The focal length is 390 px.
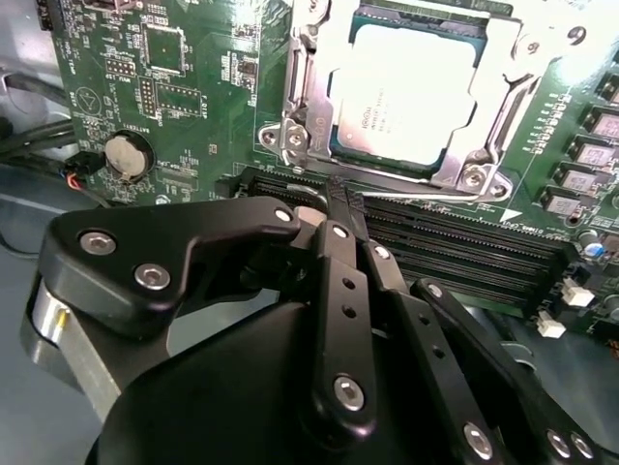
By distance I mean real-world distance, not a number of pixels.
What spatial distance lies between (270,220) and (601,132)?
0.112m

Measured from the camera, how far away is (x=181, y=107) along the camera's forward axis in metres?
0.161

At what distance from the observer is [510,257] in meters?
0.163

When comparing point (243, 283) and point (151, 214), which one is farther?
point (243, 283)

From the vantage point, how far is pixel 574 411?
15.0 centimetres

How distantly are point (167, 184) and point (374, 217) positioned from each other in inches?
3.94

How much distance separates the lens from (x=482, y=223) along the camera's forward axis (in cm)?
15.9

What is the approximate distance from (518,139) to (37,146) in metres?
0.228

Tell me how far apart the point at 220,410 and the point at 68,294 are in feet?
0.114

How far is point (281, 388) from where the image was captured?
0.218 feet

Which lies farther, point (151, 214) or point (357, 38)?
point (357, 38)

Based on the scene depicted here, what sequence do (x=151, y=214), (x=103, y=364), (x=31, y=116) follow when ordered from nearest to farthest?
(x=103, y=364) < (x=151, y=214) < (x=31, y=116)

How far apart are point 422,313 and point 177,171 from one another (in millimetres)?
132

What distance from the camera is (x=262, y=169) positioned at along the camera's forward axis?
169 millimetres

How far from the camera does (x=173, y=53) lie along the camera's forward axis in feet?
0.487

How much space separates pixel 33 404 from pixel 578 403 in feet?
0.663

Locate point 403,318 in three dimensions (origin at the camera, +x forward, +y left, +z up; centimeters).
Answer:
(9.1, -2.3, -2.1)

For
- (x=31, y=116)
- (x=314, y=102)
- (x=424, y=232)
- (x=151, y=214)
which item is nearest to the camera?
(x=151, y=214)

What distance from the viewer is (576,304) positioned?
15.0 centimetres

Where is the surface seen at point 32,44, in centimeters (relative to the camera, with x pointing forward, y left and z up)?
(17.6, 12.8, 8.6)

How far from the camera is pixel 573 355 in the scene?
0.565ft

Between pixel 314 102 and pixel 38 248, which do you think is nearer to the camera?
pixel 314 102

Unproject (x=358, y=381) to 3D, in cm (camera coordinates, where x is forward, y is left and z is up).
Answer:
(6.5, -0.9, -2.6)
